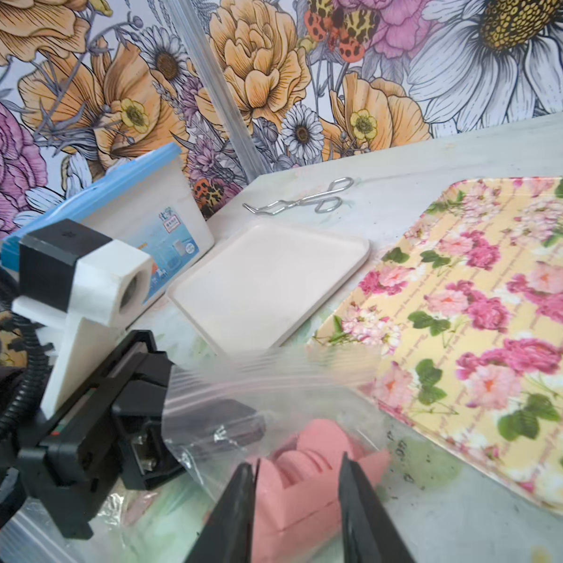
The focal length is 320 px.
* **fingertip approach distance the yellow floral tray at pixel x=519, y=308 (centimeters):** 15.4
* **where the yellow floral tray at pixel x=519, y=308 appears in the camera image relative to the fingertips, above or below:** above
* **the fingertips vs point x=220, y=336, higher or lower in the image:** lower
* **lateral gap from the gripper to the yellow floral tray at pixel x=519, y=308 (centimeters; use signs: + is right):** 17.1
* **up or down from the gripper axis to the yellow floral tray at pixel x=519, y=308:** down
